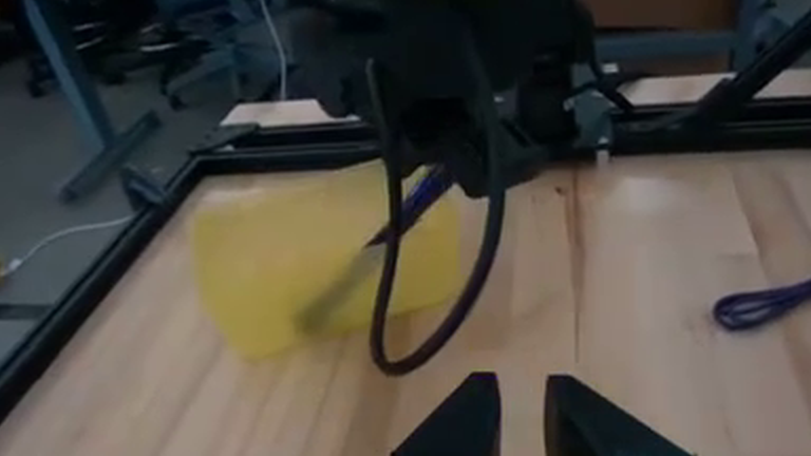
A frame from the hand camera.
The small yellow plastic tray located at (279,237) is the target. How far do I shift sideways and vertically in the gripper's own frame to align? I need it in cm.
14.6 left; 7.3 down
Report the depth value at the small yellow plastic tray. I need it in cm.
48.5
